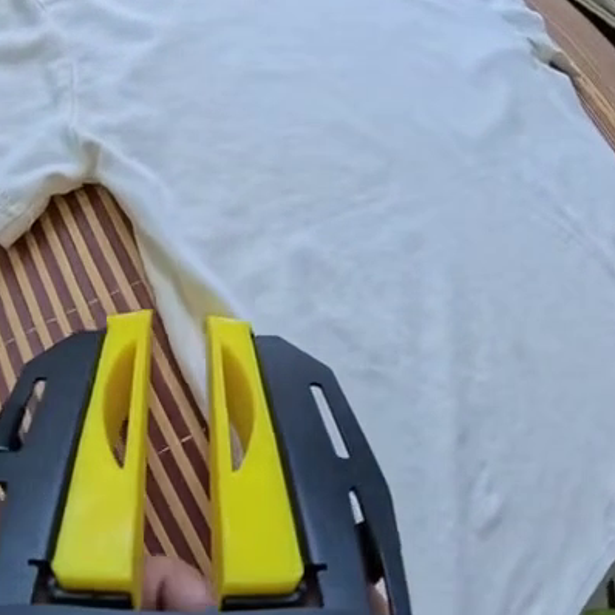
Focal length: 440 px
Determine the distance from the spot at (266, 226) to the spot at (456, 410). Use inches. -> 6.0
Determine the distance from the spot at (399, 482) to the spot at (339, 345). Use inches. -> 3.1
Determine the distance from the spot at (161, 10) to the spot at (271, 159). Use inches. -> 6.2
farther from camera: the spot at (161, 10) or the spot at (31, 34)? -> spot at (161, 10)
